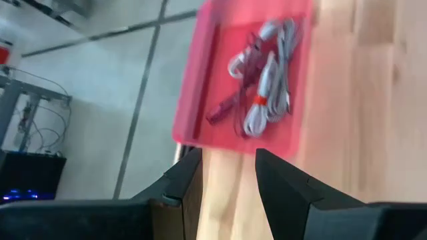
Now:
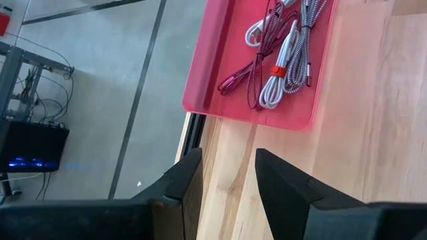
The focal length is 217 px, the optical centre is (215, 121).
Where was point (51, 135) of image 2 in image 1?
[47, 164]
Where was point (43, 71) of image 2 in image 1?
[41, 101]
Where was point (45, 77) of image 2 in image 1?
[42, 106]
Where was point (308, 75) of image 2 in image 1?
[289, 104]
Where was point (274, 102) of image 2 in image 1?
[259, 130]
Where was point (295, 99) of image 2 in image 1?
[278, 127]
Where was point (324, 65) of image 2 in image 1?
[303, 94]
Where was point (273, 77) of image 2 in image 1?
[257, 106]
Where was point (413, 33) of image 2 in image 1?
[378, 63]
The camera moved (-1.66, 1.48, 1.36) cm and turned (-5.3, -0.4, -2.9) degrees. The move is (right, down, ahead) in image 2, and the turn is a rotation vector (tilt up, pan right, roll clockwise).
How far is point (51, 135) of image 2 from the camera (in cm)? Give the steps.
Same point in image 1: (47, 164)
Lens distortion: small
With the camera's turn undone = (47, 164) rotated by (5.3, 0.4, 2.9) degrees = (50, 135)
Shift in x = 50 − 51 = -1 px, too small to triangulate
Depth ≈ 215.4 cm
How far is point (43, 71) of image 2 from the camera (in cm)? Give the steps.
Same point in image 1: (41, 101)
Lens distortion: small
With the camera's turn undone = (41, 101) rotated by (5.3, 0.4, 2.9) degrees = (43, 72)
Shift in y = 72 − 71 = 1 px, too small to triangulate
Depth ≈ 258.0 cm
